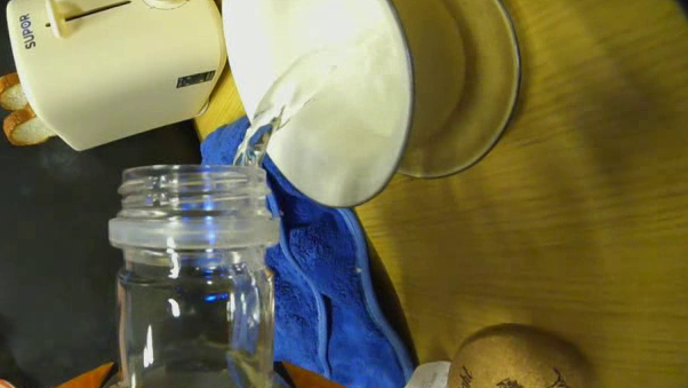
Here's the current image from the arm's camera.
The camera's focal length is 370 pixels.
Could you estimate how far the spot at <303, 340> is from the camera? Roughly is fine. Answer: ~28 cm
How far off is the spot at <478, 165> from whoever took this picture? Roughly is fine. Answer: ~15 cm
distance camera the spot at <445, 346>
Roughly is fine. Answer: ~19 cm
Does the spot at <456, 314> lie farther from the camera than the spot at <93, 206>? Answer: no
